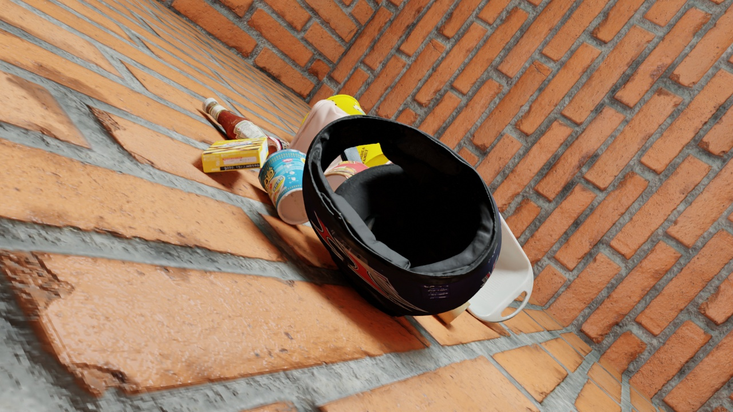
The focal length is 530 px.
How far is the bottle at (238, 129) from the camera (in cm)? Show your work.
Opposite edges: (204, 100), (283, 149)
Real size ≈ 19.0 cm
Apparent size = √((283 − 204)² + (149 − 100)²) = 93 px
Depth = focal length × real size / apparent size = 530 × 19.0 / 93 = 108.3 cm
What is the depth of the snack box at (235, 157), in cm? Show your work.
Opposite edges: (201, 157), (268, 152)
Real size ≈ 10.7 cm
Apparent size = √((268 − 201)² + (157 − 152)²) = 67 px
Depth = focal length × real size / apparent size = 530 × 10.7 / 67 = 84.6 cm
